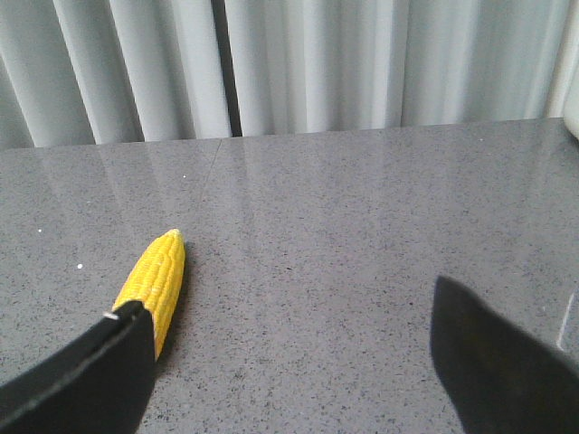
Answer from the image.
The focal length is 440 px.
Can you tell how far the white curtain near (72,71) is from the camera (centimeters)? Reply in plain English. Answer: The estimated depth of the white curtain near (72,71) from the camera is 75.0 centimetres.
